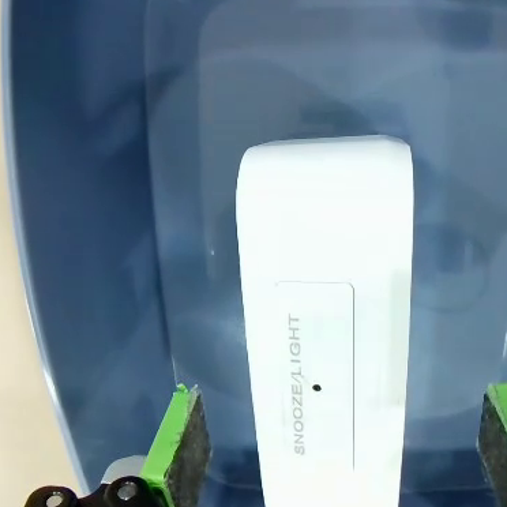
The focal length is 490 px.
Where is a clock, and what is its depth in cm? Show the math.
Location: (326, 323)
Edges: (246, 331), (408, 331)
Size in the image = 408 - 246 = 162 px
Physical size ~ 4.5 cm
Distance = focal length * physical size / size in the image = 490 * 4.5 / 162 = 13.6 cm
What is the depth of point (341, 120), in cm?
19.1
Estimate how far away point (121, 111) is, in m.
0.171
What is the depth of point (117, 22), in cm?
15.8
